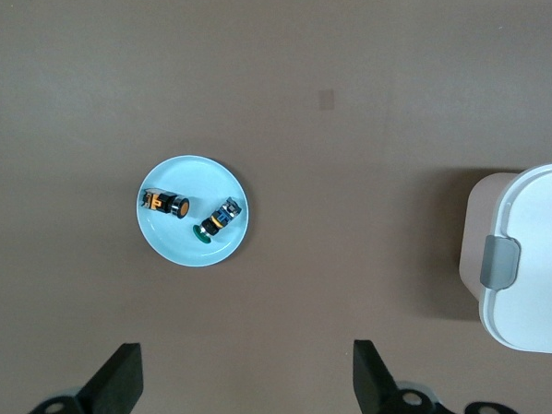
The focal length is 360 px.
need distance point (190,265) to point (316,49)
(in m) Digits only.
0.395

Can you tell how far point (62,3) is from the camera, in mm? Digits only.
548

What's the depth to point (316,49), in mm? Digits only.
536

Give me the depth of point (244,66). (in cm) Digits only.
54.8

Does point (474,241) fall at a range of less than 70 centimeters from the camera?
Yep.

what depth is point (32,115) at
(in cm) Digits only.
58.5

